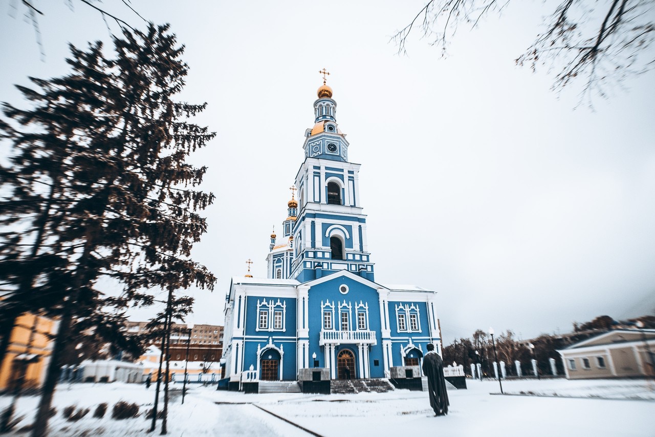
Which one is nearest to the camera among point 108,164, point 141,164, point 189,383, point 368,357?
point 108,164

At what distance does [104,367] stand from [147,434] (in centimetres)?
294

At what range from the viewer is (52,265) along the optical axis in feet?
17.6

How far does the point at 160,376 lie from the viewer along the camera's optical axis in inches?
366

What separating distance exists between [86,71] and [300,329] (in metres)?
24.4

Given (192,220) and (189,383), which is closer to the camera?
(192,220)

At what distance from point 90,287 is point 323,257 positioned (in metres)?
25.4

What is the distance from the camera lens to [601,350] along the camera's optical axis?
10.3ft

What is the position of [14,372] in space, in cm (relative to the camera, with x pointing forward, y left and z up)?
(484, 442, -217)

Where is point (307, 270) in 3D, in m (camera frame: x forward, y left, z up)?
(30.75, 1.76, -4.63)

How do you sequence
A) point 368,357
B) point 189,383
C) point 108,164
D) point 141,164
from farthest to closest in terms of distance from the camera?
point 189,383 > point 368,357 > point 141,164 > point 108,164

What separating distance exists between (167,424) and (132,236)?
570 centimetres

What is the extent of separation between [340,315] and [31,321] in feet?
83.0

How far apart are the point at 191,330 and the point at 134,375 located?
40.7 ft

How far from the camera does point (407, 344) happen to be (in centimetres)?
3023

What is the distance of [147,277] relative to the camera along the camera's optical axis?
779cm

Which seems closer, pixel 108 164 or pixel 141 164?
pixel 108 164

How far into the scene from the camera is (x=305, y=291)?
94.8 feet

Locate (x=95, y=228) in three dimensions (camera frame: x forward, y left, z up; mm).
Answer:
(5879, 3972, -166)

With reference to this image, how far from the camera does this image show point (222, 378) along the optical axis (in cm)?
3127

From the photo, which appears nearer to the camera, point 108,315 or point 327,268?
point 108,315

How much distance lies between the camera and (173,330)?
9.62 metres

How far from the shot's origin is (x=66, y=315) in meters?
5.66
